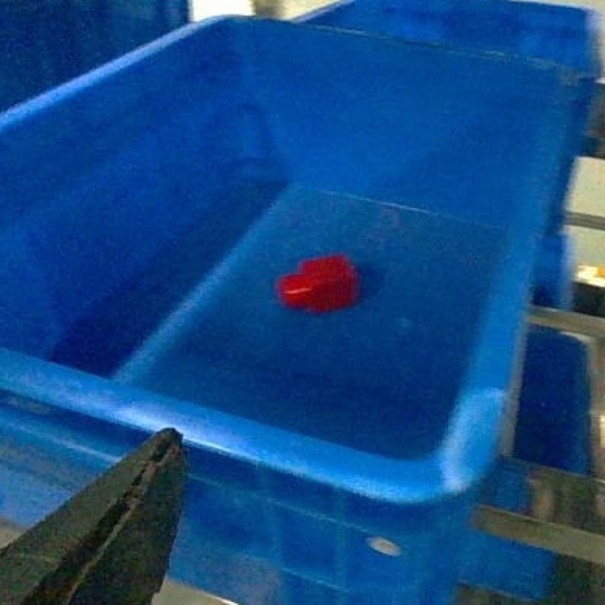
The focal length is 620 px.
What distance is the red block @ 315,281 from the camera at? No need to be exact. 19 inches.
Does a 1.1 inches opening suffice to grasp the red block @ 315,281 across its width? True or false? False.
